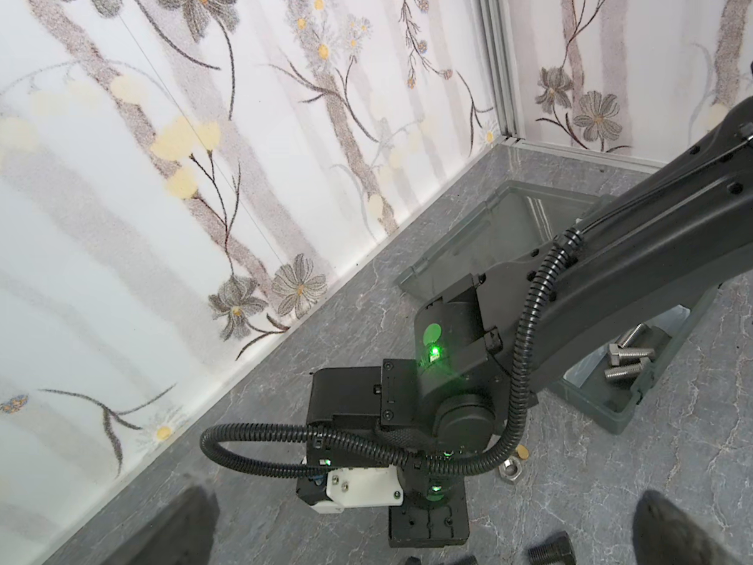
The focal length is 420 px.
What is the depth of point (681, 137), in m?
0.726
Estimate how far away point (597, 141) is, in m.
0.837
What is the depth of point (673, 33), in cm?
64.5
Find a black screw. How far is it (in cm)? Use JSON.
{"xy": [553, 552], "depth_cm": 38.3}
